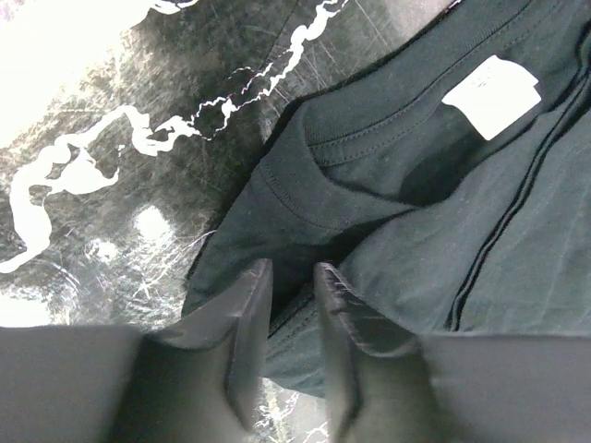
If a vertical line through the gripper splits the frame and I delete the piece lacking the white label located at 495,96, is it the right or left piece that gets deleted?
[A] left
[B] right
[A] left
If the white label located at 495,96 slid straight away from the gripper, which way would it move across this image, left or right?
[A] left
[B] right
[B] right
